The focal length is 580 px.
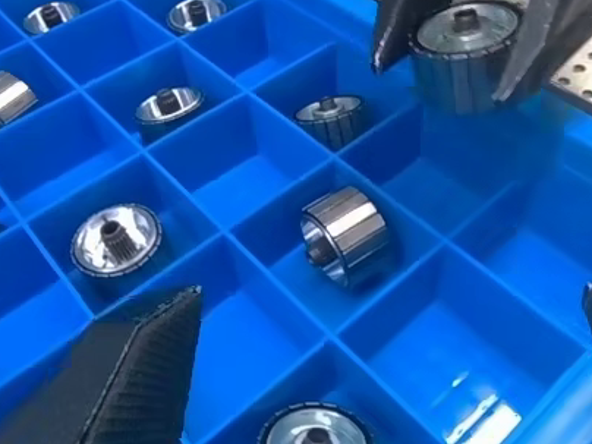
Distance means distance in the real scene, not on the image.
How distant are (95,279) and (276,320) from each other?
0.069m

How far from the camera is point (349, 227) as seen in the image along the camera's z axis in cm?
20.7

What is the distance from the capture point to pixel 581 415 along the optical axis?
0.140 meters

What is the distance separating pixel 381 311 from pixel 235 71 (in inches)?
6.88

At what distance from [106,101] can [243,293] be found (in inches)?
4.75

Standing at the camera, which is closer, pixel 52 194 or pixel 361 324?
pixel 361 324

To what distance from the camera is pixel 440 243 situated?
19.6 cm

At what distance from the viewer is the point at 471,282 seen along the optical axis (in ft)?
0.636

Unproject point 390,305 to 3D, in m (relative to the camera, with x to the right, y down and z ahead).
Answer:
(0.033, 0.029, 0.196)

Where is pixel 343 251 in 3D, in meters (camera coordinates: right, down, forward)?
(0.017, 0.011, 0.205)

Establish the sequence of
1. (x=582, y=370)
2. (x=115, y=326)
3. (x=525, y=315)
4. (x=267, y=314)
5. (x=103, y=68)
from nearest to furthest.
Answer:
(x=115, y=326), (x=582, y=370), (x=525, y=315), (x=267, y=314), (x=103, y=68)

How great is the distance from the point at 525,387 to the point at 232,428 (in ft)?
0.328

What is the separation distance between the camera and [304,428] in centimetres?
17.0

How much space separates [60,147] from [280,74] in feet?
0.354

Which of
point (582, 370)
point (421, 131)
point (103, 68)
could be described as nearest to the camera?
point (582, 370)

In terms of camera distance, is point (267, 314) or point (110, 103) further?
point (110, 103)

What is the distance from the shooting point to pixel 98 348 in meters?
0.074

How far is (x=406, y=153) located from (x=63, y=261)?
15.1 centimetres

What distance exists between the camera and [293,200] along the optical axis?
225 millimetres

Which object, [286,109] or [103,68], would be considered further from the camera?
[103,68]

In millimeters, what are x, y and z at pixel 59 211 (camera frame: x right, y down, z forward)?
(-92, -4, 230)

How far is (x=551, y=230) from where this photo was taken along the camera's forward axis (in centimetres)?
21.7

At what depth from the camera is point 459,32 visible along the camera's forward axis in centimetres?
18.7
